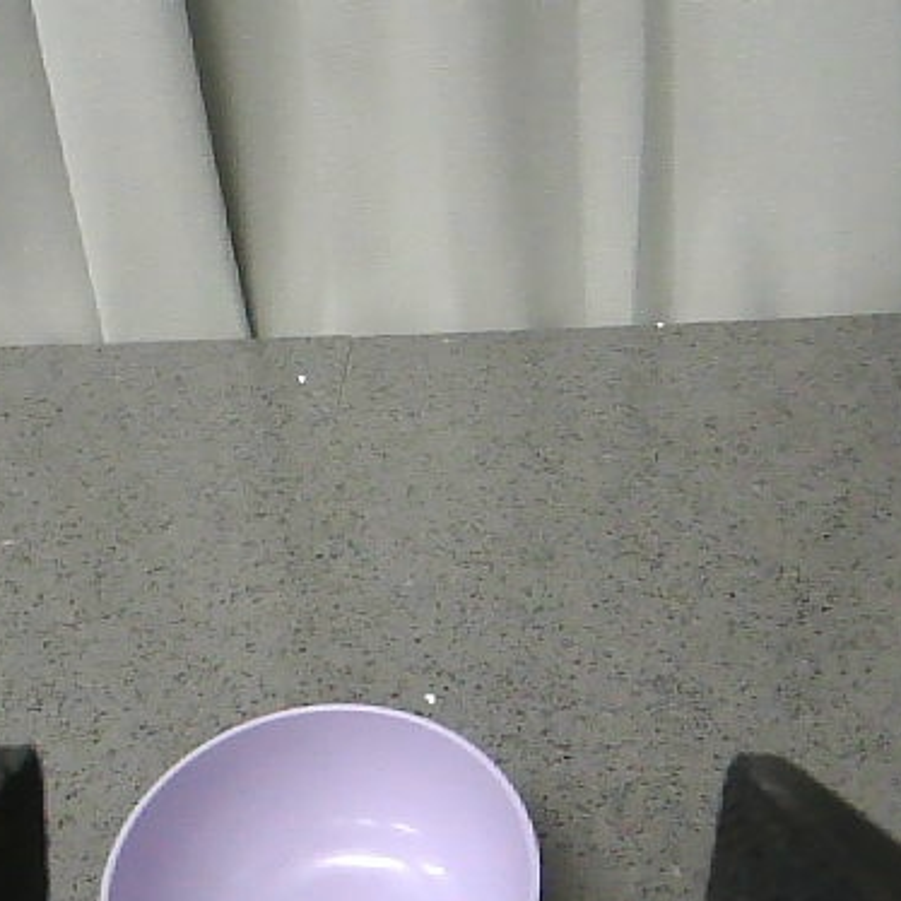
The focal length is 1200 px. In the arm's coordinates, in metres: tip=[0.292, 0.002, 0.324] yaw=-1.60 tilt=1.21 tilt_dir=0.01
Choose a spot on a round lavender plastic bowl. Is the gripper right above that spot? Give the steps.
Round lavender plastic bowl: at (324, 880)
Spot straight below the gripper: below the image
Gap right in the image ≈ -0.039 m
Gap up in the image ≈ 0.159 m
Image right, in the arm's axes = (cos(yaw), sin(yaw)) = (cos(-1.60), sin(-1.60)) = (-0.029, -1.000)
Image up, in the arm's axes = (-sin(yaw), cos(yaw)) = (1.000, -0.029)
Move = gap right · image right + gap up · image up = -0.039 · (-0.029, -1.000) + 0.159 · (1.000, -0.029) = (0.160, 0.034) m
New position = tip + move = (0.292, 0.002) + (0.160, 0.034) = (0.452, 0.036) m
Distance to move = √(0.160² + 0.034²) = 0.164 m
Lined up (within 0.02 m)? 0.164 ≥ 0.02, so no
